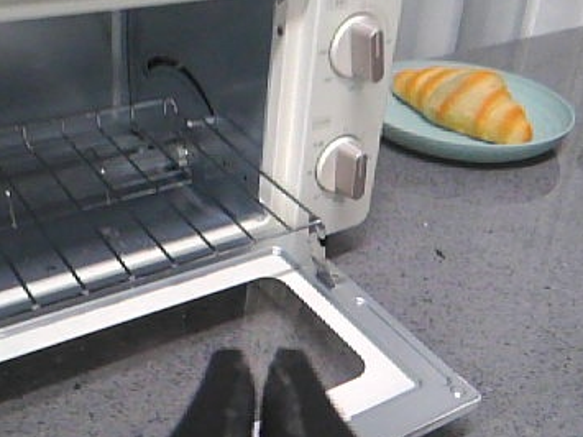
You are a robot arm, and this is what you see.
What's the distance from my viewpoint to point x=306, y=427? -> around 0.090 meters
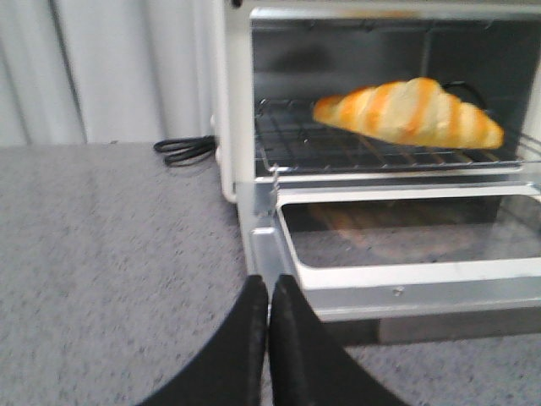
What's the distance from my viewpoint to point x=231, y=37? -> around 0.308 meters
